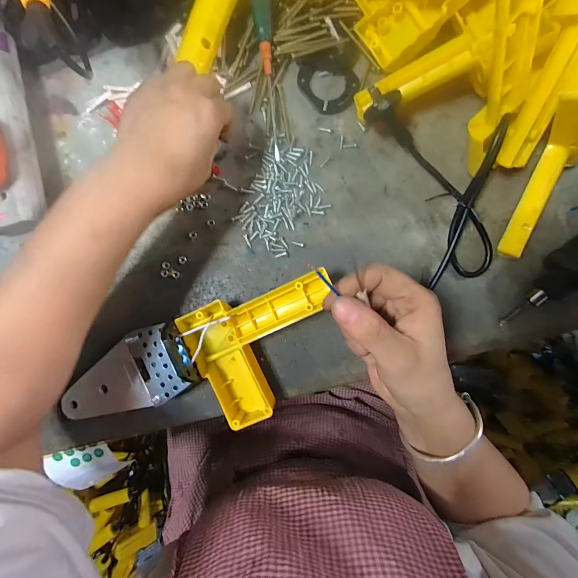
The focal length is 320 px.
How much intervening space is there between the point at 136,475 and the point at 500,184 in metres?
1.064

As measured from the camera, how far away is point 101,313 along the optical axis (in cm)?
31.3

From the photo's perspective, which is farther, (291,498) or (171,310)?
(171,310)

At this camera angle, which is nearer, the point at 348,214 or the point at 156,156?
the point at 156,156

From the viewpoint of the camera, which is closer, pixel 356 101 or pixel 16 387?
pixel 16 387

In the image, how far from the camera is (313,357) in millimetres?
317

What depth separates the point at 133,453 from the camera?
0.905 meters

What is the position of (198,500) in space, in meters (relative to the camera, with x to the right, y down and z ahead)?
(-0.119, 0.278, 0.416)

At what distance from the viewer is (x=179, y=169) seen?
224 mm

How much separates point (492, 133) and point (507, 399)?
3.139ft

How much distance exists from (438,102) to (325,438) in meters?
0.414

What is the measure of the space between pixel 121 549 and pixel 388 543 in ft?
3.073

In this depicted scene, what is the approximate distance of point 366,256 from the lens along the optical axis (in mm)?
314

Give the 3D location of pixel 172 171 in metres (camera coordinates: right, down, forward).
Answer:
(-0.081, -0.081, 0.220)

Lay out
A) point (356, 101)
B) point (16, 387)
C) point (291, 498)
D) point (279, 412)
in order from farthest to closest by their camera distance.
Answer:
1. point (279, 412)
2. point (356, 101)
3. point (291, 498)
4. point (16, 387)

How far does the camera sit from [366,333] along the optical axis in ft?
0.624

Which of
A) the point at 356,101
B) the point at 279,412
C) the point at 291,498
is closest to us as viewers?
the point at 291,498

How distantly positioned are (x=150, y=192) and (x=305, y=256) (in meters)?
0.151

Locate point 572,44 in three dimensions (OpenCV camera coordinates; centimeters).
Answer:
(19.6, -16.9, 21.9)

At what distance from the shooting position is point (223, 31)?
0.947 feet

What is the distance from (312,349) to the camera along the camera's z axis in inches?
12.47

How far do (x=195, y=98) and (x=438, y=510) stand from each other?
423 mm

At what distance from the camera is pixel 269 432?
441mm
